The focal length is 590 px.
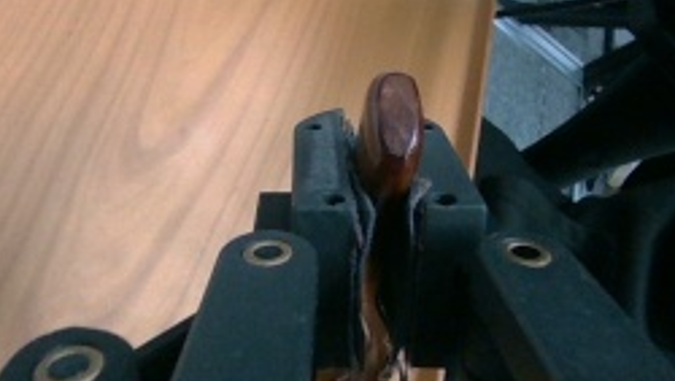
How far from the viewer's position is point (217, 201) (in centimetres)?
22.0

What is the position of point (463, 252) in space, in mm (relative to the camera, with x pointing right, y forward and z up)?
(17, 83, -8)

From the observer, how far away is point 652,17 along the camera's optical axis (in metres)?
0.374

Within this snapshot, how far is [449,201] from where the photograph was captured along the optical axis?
0.084m

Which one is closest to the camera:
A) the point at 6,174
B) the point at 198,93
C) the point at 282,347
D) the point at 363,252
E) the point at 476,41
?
the point at 282,347

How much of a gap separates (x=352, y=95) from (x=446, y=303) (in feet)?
0.640

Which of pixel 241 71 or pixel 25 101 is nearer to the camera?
pixel 25 101

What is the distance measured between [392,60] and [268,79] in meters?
0.074

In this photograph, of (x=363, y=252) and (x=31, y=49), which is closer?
(x=363, y=252)

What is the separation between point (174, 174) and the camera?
0.700 feet

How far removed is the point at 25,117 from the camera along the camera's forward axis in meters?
0.190

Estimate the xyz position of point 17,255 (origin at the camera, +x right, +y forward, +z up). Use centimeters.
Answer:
(-9.9, 17.9, -2.0)

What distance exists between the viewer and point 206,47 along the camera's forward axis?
23.5cm

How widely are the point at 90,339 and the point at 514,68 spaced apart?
4.588 feet

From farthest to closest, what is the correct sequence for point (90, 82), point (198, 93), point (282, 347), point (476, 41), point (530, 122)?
point (530, 122) > point (476, 41) > point (198, 93) > point (90, 82) > point (282, 347)

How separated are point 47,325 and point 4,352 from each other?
1.3cm

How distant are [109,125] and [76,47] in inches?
1.25

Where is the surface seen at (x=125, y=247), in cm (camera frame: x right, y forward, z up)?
(-7.2, 19.8, -1.9)

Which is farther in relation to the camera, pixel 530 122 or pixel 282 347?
pixel 530 122

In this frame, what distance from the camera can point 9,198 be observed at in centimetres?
18.1

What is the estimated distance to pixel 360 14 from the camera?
288 millimetres

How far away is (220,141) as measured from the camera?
228 mm

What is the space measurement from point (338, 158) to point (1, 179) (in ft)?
0.451
